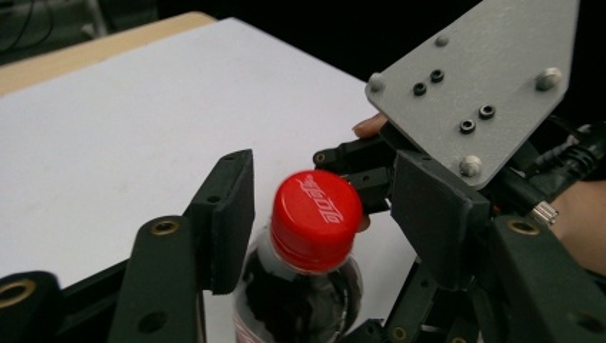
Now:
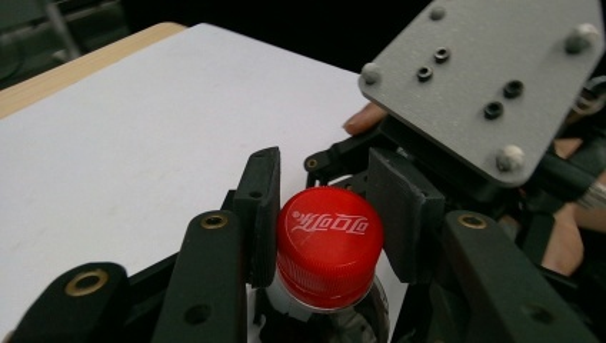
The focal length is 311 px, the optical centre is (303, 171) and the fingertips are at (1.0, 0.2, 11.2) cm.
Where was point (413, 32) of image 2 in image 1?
[419, 53]
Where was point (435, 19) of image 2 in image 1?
[439, 45]
